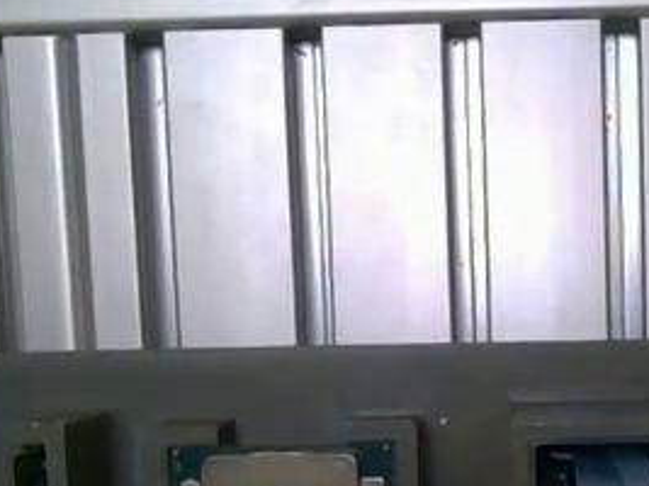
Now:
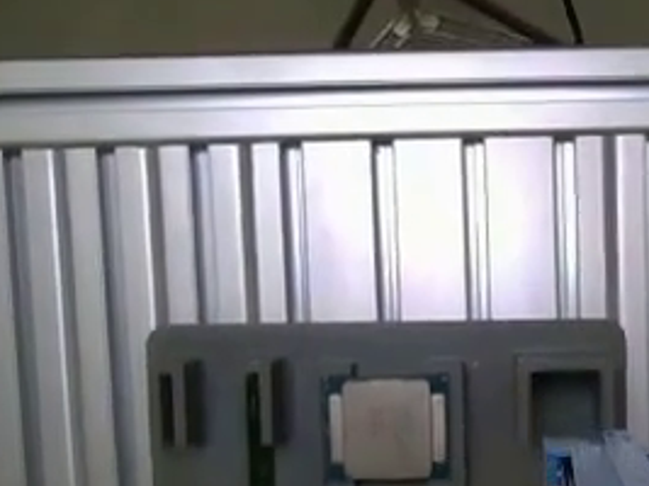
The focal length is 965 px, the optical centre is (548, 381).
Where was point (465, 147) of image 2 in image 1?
[448, 38]
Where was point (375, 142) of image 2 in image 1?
[290, 31]
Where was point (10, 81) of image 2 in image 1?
out of view
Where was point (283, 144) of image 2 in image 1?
[131, 36]
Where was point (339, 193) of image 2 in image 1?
[228, 119]
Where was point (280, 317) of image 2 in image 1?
[119, 335]
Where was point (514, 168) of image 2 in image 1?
[530, 75]
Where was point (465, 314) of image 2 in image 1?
[437, 335]
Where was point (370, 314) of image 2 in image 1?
[272, 333]
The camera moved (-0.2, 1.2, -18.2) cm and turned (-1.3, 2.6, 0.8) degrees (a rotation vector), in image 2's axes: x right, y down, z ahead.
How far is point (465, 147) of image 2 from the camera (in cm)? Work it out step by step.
Same point in image 1: (448, 38)
Lens distortion: small
Corrected for the turn = (448, 38) rotated by (1.3, -2.6, -0.8) degrees = (397, 13)
Parallax in y = 13 - 147 = -134 px
Pixels from centre = 13 - 381 = -368 px
Depth = (focal length * move down - pixels from centre * move ahead) / parallax = (965 * 1.2 - (-368) * (-18.2)) / (-134) = (1158 - 6697.6) / (-134) = -5539.6 / (-134) = 41.3 cm
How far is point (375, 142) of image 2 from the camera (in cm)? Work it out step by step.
Same point in image 1: (290, 31)
Lens distortion: small
Corrected for the turn = (290, 31) rotated by (1.3, -2.6, -0.8) degrees = (235, 5)
Parallax in x = 235 - 375 = -140 px
Pixels from centre = 235 - 548 = -313 px
Depth = (focal length * move right - pixels from centre * move ahead) / parallax = (965 * (-0.2) - (-313) * (-18.2)) / (-140) = (-193 - 5696.6) / (-140) = -5889.6 / (-140) = 42.1 cm
